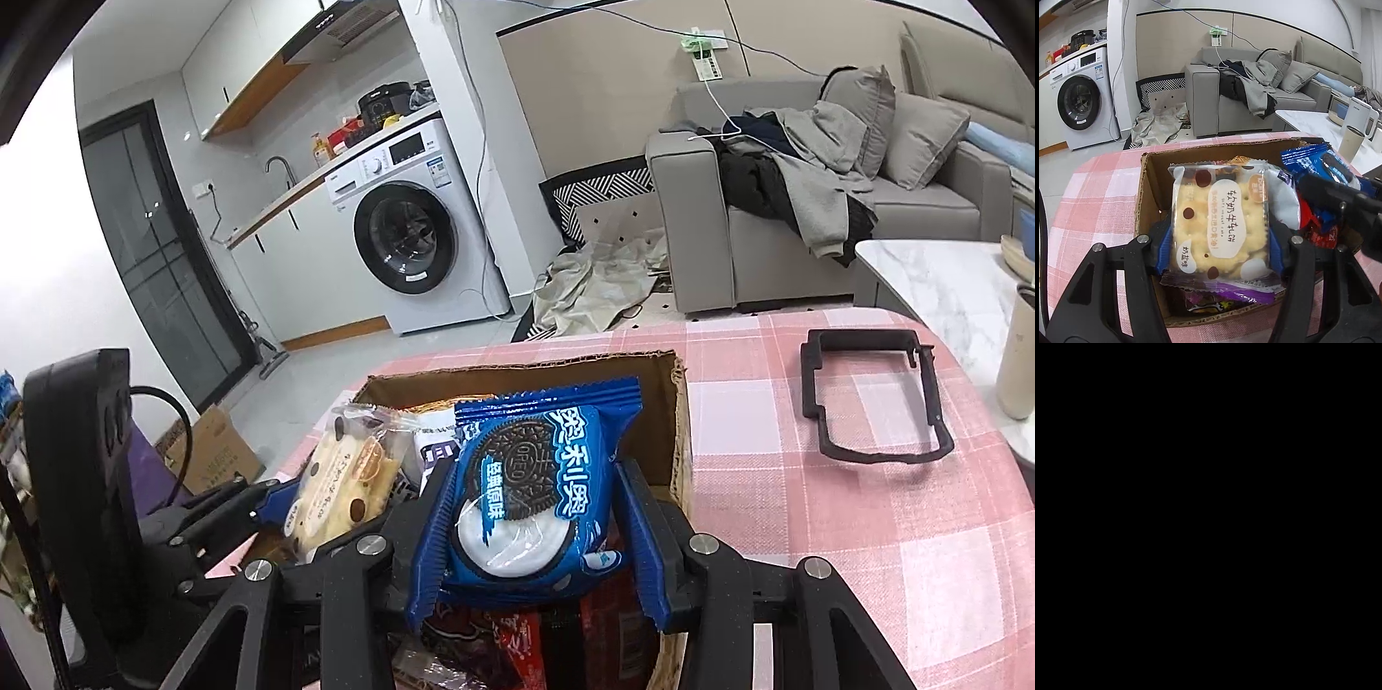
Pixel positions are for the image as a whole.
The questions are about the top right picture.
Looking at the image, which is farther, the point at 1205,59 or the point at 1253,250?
the point at 1205,59

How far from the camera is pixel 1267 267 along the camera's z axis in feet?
0.257

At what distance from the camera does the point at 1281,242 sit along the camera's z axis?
0.073 m

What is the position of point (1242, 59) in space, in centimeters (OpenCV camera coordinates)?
(36.7, -134.4, 157.6)

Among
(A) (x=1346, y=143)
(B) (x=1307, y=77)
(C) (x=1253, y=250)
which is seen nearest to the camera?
(C) (x=1253, y=250)

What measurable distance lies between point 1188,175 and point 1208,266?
2.46 inches

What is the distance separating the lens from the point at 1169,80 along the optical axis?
5.541 ft

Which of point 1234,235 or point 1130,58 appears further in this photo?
point 1130,58

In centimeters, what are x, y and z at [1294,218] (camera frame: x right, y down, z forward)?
(6.5, 3.8, 11.1)

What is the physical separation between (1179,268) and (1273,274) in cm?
5.7

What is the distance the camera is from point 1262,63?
131.1cm

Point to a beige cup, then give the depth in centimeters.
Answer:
[1350, 143], 45.3 centimeters

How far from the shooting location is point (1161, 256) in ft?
0.233

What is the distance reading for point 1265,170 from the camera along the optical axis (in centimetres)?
11.0

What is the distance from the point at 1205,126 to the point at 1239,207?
4.127 feet

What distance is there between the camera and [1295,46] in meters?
1.682

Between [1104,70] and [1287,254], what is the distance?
1.510m

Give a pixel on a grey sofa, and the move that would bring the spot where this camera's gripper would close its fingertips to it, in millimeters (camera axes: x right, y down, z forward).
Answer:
(1231, 115), offset (159, -481, 1115)

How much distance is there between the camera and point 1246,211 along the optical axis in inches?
3.79
